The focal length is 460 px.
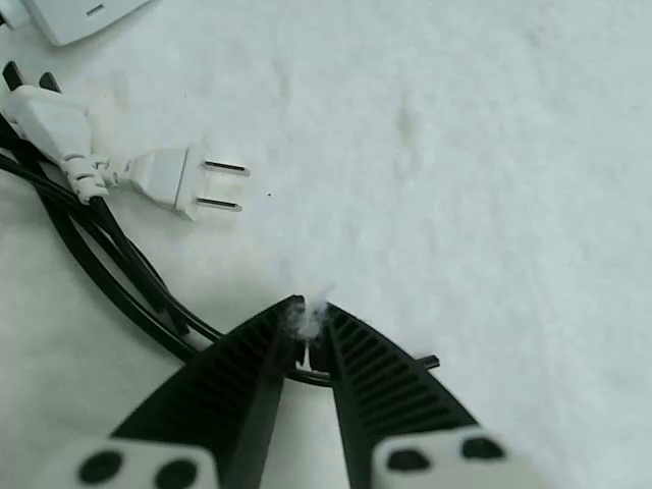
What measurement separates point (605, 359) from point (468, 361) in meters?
0.04

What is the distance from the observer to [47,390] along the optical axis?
147mm

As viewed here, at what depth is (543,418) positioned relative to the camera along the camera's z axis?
0.457ft

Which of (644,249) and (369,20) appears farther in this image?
(369,20)

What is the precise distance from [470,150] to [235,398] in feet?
0.37

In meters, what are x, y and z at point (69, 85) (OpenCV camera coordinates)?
(-0.092, -0.056, 0.171)

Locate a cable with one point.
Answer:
(137, 263)

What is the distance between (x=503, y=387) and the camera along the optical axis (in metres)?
0.14

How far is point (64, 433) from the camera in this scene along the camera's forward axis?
0.14 metres

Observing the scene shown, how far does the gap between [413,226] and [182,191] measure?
79 millimetres

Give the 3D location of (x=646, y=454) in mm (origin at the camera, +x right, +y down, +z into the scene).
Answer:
(96, 64, 135)

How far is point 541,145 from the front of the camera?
15.8 cm

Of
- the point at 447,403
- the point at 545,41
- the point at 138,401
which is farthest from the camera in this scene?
the point at 545,41

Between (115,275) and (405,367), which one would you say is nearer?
(405,367)

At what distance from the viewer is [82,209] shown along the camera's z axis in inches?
6.03

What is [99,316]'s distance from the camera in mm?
152

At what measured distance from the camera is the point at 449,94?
0.538ft

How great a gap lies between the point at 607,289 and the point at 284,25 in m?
0.14

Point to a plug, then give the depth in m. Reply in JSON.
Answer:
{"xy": [168, 178], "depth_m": 0.159}
